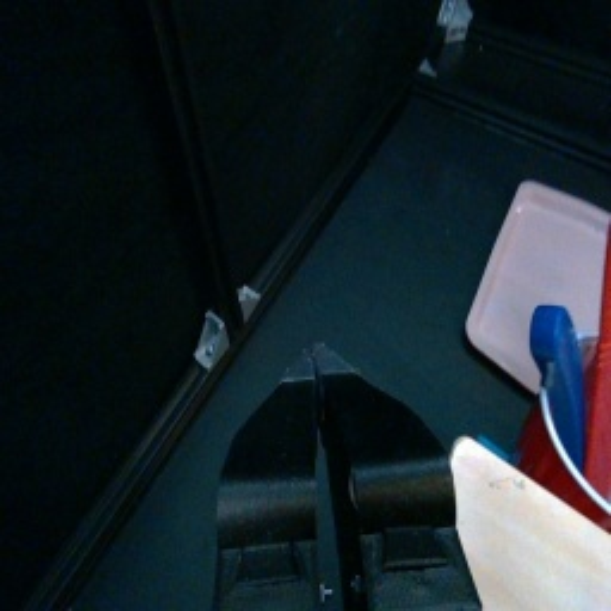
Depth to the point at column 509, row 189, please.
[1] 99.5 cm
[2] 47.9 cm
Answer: 2
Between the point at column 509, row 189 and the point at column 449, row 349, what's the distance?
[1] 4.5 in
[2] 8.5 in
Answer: 2
